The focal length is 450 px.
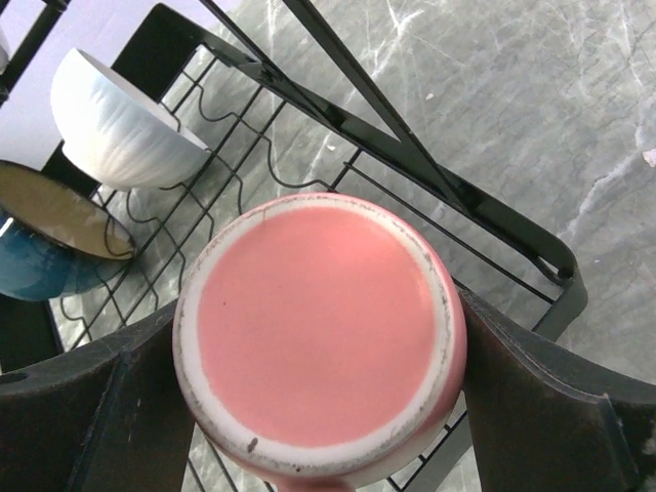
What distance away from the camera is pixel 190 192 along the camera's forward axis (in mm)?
391

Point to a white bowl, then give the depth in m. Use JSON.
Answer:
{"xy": [121, 128], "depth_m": 0.310}

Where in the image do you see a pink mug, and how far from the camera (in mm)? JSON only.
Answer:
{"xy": [320, 332], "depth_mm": 103}

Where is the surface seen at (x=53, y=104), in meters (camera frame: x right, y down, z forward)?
(-0.192, -0.100, 0.321)

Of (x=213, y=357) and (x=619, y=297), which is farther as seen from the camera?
(x=619, y=297)

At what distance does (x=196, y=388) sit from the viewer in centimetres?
9.9

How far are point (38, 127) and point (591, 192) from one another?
1.879ft

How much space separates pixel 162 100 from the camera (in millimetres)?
477

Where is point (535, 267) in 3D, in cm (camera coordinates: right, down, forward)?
(10.2, 1.0, 21.3)

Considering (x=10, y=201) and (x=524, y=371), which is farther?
(x=10, y=201)

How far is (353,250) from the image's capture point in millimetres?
110

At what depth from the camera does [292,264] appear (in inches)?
4.31

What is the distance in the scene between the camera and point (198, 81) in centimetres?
43.9

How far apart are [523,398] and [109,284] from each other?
41.0 centimetres

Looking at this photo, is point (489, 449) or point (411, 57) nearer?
point (489, 449)

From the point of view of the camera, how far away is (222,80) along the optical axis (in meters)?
0.43

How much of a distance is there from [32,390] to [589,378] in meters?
0.09

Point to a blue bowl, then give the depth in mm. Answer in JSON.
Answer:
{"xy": [35, 231], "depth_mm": 312}

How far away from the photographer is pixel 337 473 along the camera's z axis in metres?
0.09

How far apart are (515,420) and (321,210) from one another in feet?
0.22
